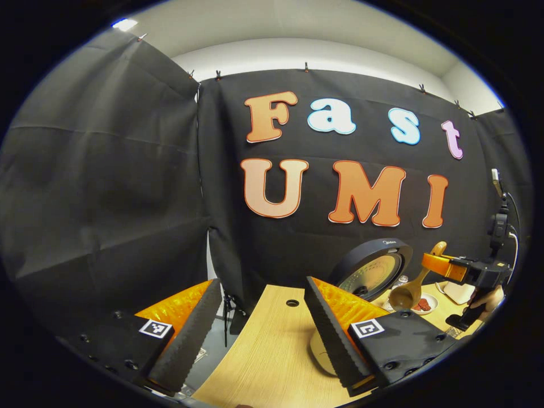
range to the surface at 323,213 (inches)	32
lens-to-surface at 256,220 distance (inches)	36
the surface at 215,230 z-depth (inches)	38
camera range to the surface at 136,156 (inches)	19
